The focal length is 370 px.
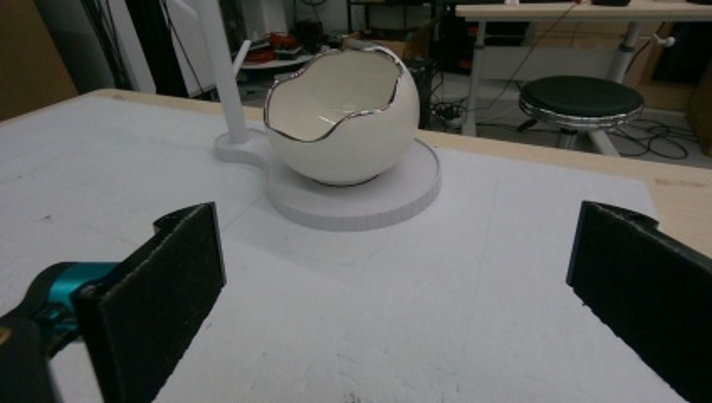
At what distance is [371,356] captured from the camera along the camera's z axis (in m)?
0.202

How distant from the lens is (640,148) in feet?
5.552

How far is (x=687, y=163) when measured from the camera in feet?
5.090

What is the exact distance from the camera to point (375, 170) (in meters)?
0.297

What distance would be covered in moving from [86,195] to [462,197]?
359 mm

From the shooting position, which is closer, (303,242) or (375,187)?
(303,242)

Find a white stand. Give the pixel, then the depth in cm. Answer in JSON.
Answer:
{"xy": [353, 195], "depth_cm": 30.8}

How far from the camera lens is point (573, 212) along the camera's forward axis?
0.981ft

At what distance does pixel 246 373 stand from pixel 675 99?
2622 millimetres

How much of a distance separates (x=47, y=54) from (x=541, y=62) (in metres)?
1.872

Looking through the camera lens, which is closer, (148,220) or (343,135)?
(343,135)

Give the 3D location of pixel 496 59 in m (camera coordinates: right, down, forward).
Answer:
(0.634, -0.638, 1.639)

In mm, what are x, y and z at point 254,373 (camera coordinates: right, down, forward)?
(-55, 94, 198)

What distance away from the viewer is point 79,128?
0.497 meters

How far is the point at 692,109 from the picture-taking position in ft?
6.108

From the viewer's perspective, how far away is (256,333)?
219mm

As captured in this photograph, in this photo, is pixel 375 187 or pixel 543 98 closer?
pixel 375 187

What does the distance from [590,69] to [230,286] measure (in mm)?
1812
